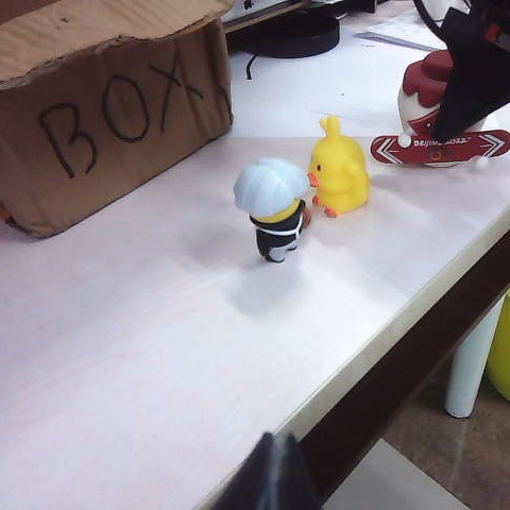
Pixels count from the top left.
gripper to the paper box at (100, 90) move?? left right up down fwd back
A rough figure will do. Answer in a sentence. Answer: In the end effector's own frame, reaching the paper box at (100, 90) takes a move of 13 cm left, 2 cm up and 25 cm forward.
